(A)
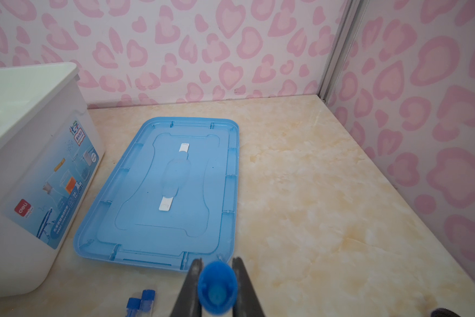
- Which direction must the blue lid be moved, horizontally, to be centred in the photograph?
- Right
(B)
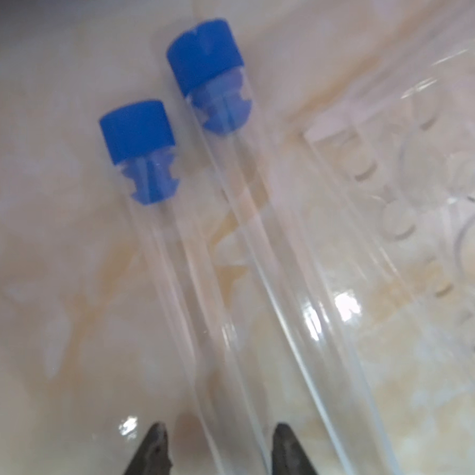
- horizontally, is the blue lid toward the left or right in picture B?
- Left
